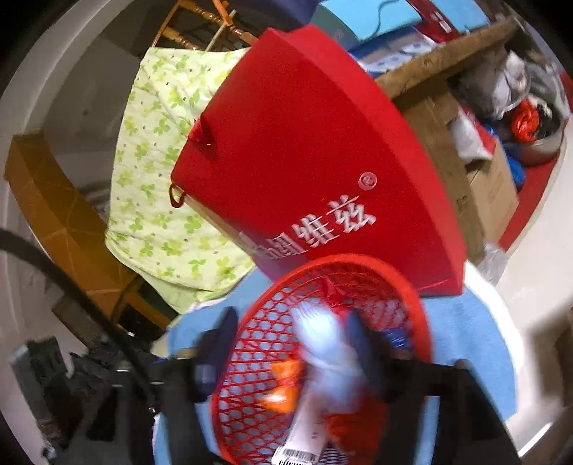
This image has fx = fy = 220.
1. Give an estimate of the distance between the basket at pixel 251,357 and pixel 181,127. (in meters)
around 0.945 m
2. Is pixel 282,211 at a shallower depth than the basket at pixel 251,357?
yes
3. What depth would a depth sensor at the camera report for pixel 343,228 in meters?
around 0.202 m
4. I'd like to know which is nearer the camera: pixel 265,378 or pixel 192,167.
pixel 192,167
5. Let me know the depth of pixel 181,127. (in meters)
around 0.761 m
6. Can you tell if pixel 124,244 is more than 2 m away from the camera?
no
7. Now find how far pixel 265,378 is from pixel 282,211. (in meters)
around 0.220 m
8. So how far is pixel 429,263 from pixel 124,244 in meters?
around 1.497 m
